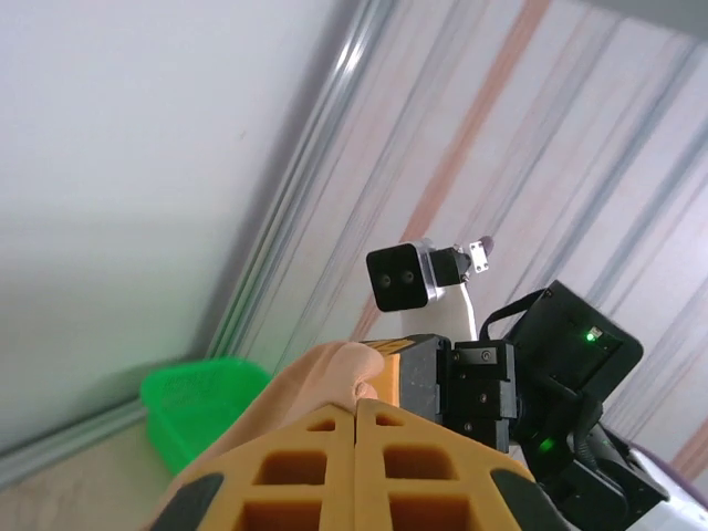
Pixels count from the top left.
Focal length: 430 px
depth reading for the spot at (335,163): 81.0 cm
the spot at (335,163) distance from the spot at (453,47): 28.0 cm
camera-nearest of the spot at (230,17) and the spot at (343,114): the spot at (230,17)
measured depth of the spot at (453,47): 71.4 cm
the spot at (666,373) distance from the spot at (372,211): 52.6 cm
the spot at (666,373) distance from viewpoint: 63.5 cm
